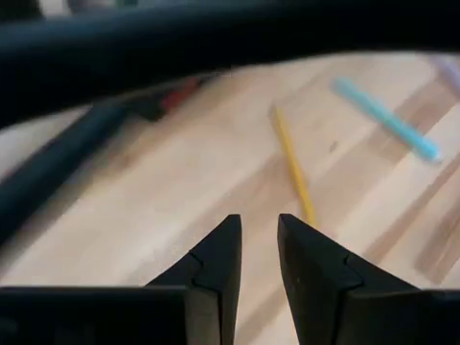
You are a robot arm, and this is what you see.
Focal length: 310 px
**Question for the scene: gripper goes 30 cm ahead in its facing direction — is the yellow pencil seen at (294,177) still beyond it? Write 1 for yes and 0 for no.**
0

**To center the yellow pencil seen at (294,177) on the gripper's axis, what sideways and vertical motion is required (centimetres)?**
4.9 cm right, 5.0 cm down

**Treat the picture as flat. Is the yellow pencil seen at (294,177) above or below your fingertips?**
above

